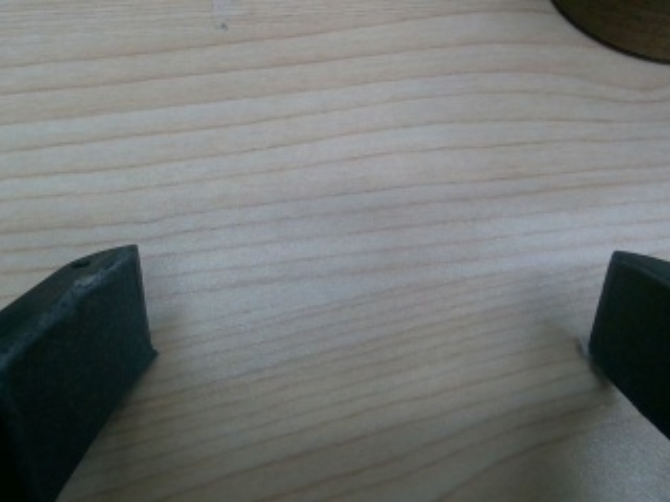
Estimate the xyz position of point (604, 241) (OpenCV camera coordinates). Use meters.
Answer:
(0.064, -0.002, 0.109)

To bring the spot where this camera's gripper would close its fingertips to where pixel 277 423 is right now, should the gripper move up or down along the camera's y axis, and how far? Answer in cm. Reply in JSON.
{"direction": "down", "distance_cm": 2.7}

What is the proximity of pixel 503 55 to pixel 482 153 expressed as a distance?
0.122 ft

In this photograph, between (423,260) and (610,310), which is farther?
(423,260)

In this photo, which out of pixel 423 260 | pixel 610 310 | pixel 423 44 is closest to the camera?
pixel 610 310

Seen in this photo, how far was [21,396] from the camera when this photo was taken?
2.09 inches

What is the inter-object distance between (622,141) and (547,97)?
0.90 inches

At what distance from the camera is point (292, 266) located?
10.4 cm

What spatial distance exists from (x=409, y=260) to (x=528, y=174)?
4.0 cm

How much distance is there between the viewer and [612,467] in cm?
8.8

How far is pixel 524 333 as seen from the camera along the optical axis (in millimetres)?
99

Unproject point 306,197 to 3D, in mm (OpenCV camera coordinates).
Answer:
(-7, -13, 112)

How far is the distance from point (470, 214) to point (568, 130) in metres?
0.040

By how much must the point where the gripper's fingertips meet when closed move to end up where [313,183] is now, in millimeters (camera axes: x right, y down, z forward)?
(-13, -25, 0)

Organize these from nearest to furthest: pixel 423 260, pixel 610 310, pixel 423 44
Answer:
pixel 610 310 < pixel 423 260 < pixel 423 44

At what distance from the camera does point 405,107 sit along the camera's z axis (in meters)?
0.125

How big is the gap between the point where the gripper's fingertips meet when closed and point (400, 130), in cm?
4.2

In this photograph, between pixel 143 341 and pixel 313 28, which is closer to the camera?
pixel 143 341

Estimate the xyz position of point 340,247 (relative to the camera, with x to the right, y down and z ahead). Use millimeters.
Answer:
(1, -1, 107)

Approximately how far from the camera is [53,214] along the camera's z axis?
0.355 feet

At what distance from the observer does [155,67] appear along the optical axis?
12.9 centimetres

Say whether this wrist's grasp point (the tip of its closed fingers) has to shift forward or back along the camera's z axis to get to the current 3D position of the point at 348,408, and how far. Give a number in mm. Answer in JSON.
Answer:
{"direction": "back", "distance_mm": 22}

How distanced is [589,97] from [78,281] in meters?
0.134

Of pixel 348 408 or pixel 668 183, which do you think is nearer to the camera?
pixel 348 408

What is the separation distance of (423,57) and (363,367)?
0.300 ft

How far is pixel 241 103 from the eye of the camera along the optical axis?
0.407 ft

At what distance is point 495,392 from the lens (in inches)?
3.68
